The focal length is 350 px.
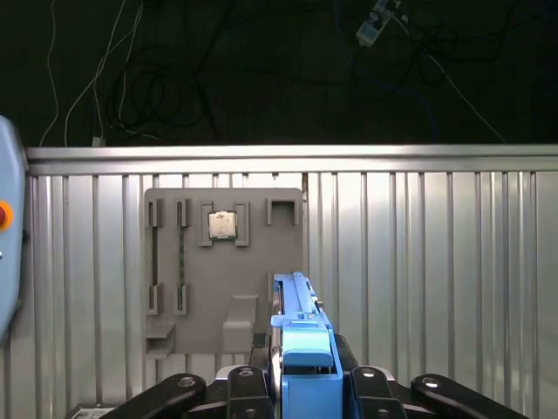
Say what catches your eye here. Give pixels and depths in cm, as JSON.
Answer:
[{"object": "grey plate", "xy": [222, 279], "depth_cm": 44.8}, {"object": "disk", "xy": [301, 326], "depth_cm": 13.2}, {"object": "small square chip", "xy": [222, 225], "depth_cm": 43.7}, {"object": "ribbed table", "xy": [436, 263], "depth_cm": 46.6}, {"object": "white power strip", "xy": [370, 29], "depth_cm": 129.8}]

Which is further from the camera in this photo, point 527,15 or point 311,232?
point 527,15

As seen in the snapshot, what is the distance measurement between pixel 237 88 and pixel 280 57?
20.0 cm

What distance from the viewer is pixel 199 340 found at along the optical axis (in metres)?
0.45

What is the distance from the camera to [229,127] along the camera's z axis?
1.28 metres

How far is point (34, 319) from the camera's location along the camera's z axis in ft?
1.47

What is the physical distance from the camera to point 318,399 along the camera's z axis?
111 millimetres

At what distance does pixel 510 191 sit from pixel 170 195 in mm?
461

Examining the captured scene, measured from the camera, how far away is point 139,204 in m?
0.45

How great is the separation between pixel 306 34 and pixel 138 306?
3.909 ft

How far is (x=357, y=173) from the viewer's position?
1.524 feet

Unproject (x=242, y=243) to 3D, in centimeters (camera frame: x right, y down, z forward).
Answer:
(-4.6, 3.7, 44.0)

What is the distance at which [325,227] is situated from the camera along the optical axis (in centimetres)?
46.2

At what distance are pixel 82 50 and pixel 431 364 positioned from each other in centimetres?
147.9

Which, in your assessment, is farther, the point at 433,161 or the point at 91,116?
the point at 91,116

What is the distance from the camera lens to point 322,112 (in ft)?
4.26

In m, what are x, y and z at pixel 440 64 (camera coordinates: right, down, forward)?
(0.623, -0.577, 1.316)
